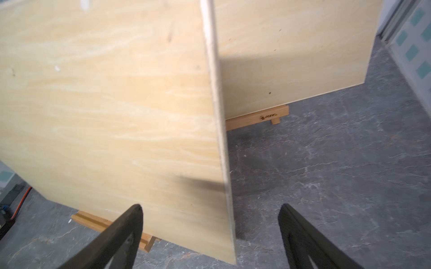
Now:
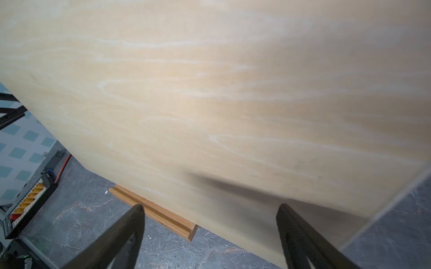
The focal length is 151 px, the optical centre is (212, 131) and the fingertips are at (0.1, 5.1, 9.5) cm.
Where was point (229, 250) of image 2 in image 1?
[186, 255]
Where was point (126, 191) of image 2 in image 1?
[89, 216]
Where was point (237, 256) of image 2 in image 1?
[192, 260]
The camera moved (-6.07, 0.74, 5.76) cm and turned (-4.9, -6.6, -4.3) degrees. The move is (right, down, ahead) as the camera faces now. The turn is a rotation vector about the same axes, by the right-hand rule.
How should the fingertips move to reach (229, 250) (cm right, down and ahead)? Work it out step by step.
In image 1: (186, 255)
Lens distortion: small
Without the rotation = (186, 255) rotated by (4.9, 6.6, 4.3) degrees = (197, 232)
Shift in x = 197 - 229 = -32 px
Pixels from centre = 197 - 212 = -15 px
Depth = (focal length × move right - pixels from centre × move ahead) / shift = (151 × (-6.07) - (-15) × 5.76) / (-32) = (-916.57 - (-86.4)) / (-32) = -830.17 / (-32) = 25.9 cm
Right of the camera ≈ 3.1 cm
Down from the camera ≈ 19.1 cm
From the fingertips = (right, down, depth) - fingertips = (3.1, 19.1, 25.9) - (0.1, 5.1, 9.5) = (3.0, 14.0, 16.4) cm
Between the fingers? no
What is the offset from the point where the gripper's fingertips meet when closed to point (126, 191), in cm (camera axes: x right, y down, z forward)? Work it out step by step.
In image 1: (89, 216)
Lens distortion: small, but non-square pixels can throw off triangulation
Estimated depth ≈ 29.5 cm
Right of the camera ≈ -16.7 cm
Down from the camera ≈ 11.1 cm
From the fingertips = (right, down, depth) - fingertips = (-16.7, 11.1, 29.5) - (0.1, 5.1, 9.5) = (-16.8, 6.0, 20.0) cm
Between the fingers? no
